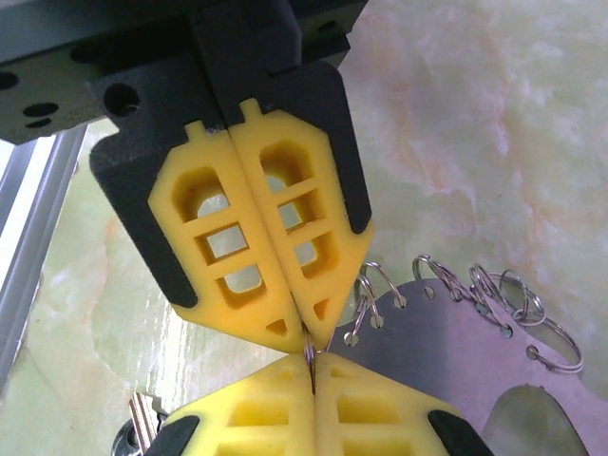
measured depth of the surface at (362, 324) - 0.121 meters
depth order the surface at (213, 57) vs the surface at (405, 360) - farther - The surface at (405, 360)
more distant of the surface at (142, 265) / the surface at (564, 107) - The surface at (564, 107)
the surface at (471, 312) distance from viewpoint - 0.124 meters
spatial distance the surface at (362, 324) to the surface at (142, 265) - 0.088 meters
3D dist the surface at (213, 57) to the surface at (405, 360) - 0.102 meters
